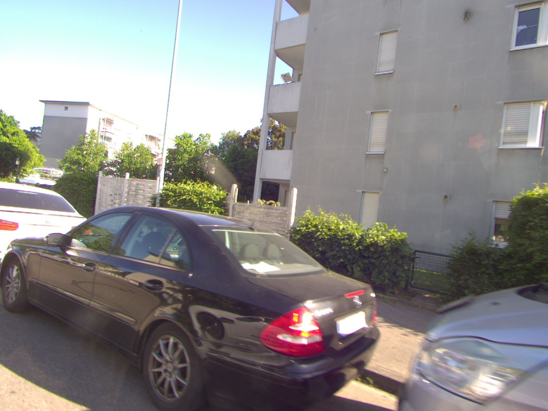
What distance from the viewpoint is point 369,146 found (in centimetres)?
1184

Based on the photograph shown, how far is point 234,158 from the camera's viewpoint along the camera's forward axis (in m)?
21.2

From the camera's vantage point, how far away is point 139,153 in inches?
2230

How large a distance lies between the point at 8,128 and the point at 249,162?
2141cm

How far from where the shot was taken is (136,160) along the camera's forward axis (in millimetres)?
55949

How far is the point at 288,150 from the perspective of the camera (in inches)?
643

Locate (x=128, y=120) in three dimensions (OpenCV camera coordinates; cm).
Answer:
(-3034, -1711, 7316)

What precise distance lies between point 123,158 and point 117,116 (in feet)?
47.1

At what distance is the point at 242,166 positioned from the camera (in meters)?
20.6

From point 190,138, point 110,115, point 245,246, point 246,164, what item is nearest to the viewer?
point 245,246

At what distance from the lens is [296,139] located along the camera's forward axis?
13.7 metres

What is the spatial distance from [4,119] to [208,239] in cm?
3418

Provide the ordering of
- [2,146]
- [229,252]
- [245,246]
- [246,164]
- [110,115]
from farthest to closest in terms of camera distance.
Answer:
1. [110,115]
2. [2,146]
3. [246,164]
4. [229,252]
5. [245,246]

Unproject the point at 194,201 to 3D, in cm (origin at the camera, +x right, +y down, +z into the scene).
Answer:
(-219, -9, 949)

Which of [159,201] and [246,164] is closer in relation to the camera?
[159,201]

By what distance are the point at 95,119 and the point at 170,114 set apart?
212 ft

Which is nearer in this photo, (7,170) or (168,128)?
(168,128)

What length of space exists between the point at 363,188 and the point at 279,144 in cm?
2940

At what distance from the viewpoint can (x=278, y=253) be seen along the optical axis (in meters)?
2.99

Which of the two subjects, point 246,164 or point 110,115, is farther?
point 110,115

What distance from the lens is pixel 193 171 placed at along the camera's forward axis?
4335 cm

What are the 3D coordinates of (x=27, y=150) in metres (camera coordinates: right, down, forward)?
(-20.50, -4.39, 29.59)

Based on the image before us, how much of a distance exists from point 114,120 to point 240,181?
59.9 m
